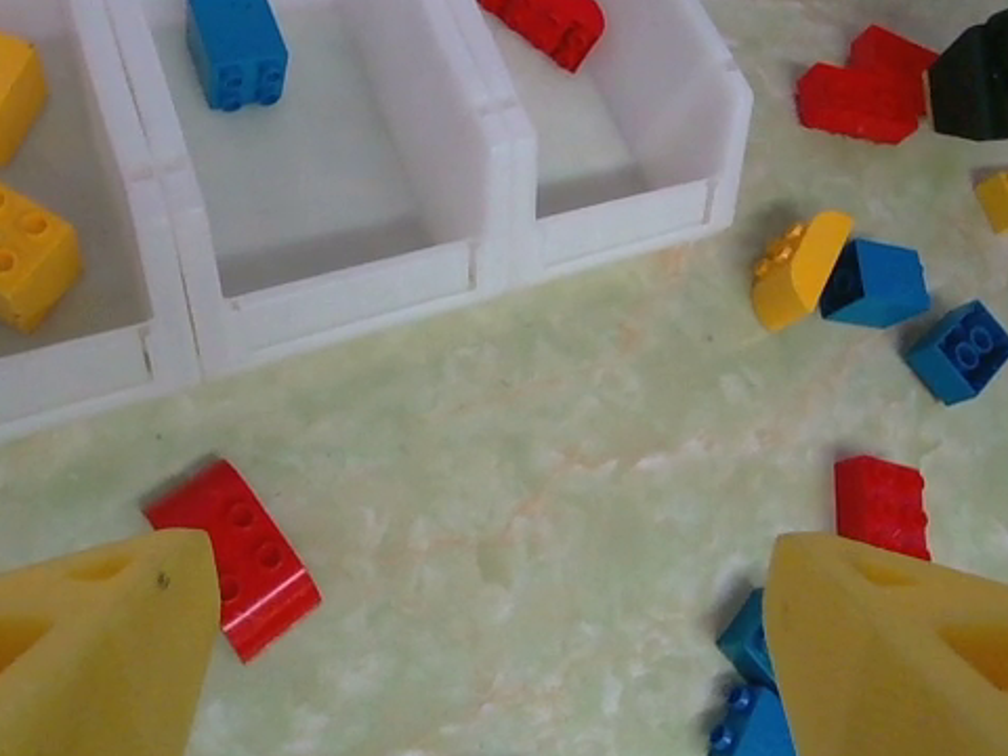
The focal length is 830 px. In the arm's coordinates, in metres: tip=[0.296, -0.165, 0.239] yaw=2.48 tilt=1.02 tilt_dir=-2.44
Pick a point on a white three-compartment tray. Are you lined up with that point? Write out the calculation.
White three-compartment tray: at (358, 290)
Spot straight below the gripper: (293, 627)
Offset right in the image ≈ 0.006 m
Offset up in the image ≈ 0.111 m
Image right, in the arm's axes = (cos(yaw), sin(yaw)) = (cos(2.48), sin(2.48)) = (-0.789, 0.614)
Image up, in the arm's axes = (-sin(yaw), cos(yaw)) = (-0.614, -0.789)
Move = offset right × image right + offset up × image up = 0.006 × (-0.789, 0.614) + 0.111 × (-0.614, -0.789) = (-0.073, -0.084) m
New position = tip + move = (0.296, -0.165) + (-0.073, -0.084) = (0.223, -0.249) m
Length of the move = √((-0.073)² + (-0.084)²) = 0.111 m
Lined up (within 0.02 m)? 0.111 ≥ 0.02, so no
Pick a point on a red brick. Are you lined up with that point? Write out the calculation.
Red brick: at (234, 553)
Spot straight below the gripper: (293, 627)
Offset right in the image ≈ -0.023 m
Offset up in the image ≈ 0.021 m
Image right, in the arm's axes = (cos(yaw), sin(yaw)) = (cos(2.48), sin(2.48)) = (-0.789, 0.614)
Image up, in the arm's axes = (-sin(yaw), cos(yaw)) = (-0.614, -0.789)
Move = offset right × image right + offset up × image up = -0.023 × (-0.789, 0.614) + 0.021 × (-0.614, -0.789) = (0.005, -0.031) m
New position = tip + move = (0.296, -0.165) + (0.005, -0.031) = (0.301, -0.196) m
Length of the move = √(0.005² + (-0.031)²) = 0.031 m
Lined up (within 0.02 m)? 0.031 ≥ 0.02, so no
